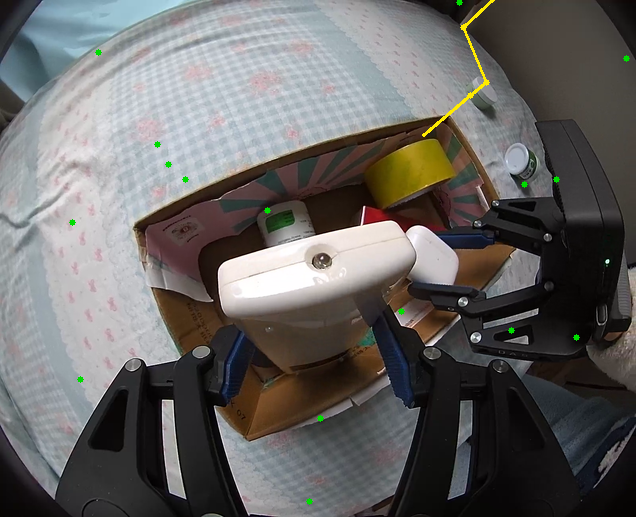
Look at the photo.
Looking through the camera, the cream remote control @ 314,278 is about 7 cm away.
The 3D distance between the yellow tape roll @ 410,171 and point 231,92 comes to 25 cm.
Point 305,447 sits 22 cm from the camera.
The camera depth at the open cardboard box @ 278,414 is 14 cm.
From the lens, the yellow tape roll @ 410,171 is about 21 cm away.
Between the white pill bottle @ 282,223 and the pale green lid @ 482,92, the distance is 51 cm.
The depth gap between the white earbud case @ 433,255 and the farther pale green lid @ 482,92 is 18 cm.
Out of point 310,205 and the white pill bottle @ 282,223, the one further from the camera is point 310,205.
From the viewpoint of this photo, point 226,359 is 8 cm away.
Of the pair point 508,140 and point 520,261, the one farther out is point 508,140.
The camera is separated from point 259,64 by 28 cm.
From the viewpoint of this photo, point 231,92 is 26 cm away.
